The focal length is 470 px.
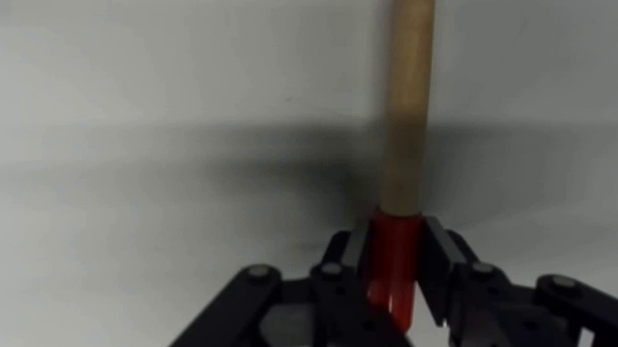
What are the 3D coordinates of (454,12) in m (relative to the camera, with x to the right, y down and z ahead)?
(0.049, -0.055, 0.162)

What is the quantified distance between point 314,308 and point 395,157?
6.3cm

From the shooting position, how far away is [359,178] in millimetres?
171

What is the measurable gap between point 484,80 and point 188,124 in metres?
0.11

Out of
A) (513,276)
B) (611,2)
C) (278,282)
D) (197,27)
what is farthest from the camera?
(513,276)

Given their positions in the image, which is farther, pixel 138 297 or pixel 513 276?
pixel 513 276

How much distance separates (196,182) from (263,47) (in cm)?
5.0

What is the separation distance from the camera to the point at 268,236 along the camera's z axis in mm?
170

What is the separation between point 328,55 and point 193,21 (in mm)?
45

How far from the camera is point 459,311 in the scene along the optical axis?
0.13 metres

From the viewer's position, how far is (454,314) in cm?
13.1

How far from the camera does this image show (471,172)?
179mm

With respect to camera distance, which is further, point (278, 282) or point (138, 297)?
point (138, 297)

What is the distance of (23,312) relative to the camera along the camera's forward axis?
6.29 inches

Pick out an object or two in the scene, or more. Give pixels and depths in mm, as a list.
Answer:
- red-ended pen (403,150): 153 mm

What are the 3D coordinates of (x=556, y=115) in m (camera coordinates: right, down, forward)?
(0.094, -0.022, 0.179)

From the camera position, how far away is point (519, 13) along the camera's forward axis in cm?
16.7

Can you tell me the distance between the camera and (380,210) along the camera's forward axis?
16.0 cm
